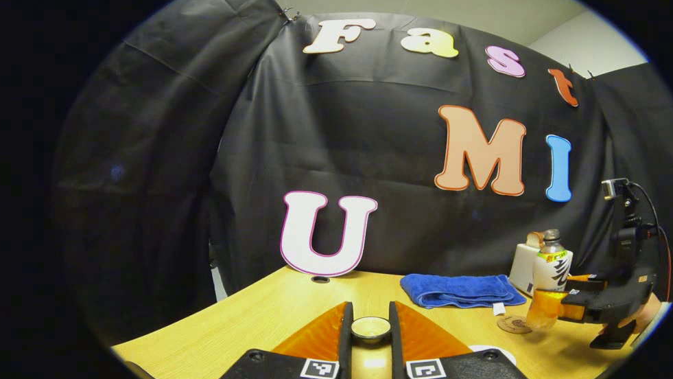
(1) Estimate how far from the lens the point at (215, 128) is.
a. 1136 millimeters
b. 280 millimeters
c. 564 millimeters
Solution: c. 564 millimeters
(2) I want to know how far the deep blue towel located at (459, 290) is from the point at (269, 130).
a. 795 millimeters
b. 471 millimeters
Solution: a. 795 millimeters
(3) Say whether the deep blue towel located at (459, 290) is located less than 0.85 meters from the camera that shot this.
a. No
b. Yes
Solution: b. Yes
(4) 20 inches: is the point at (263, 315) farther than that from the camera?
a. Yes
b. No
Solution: b. No
